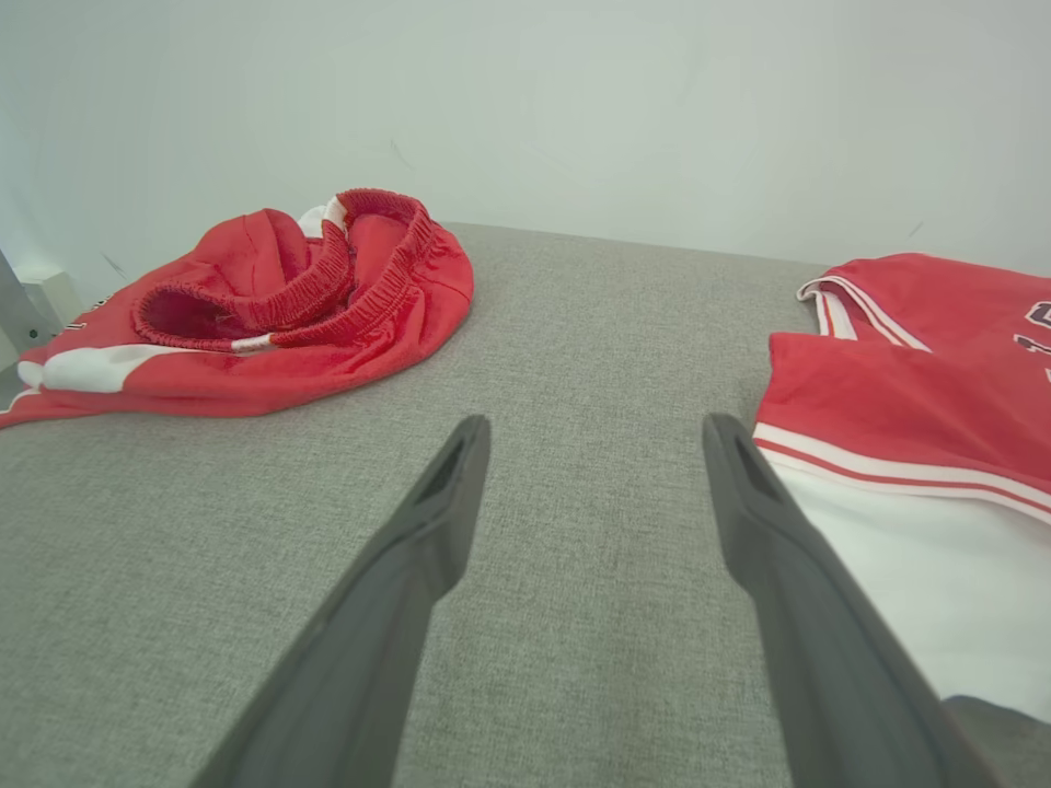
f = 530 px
<question>What is the longest dimension of the garment at <286, 315>? (in centimetres) Tell me briefly.</question>
<answer>The true length of the garment at <286, 315>, not its pixel size, is 24.7 centimeters.</answer>
<question>Estimate the camera's range to the garment at <286, 315>. (in centimetres) Tell me briefly.</question>
<answer>Along the camera's viewing axis, the garment at <286, 315> is 27.2 centimeters out.</answer>
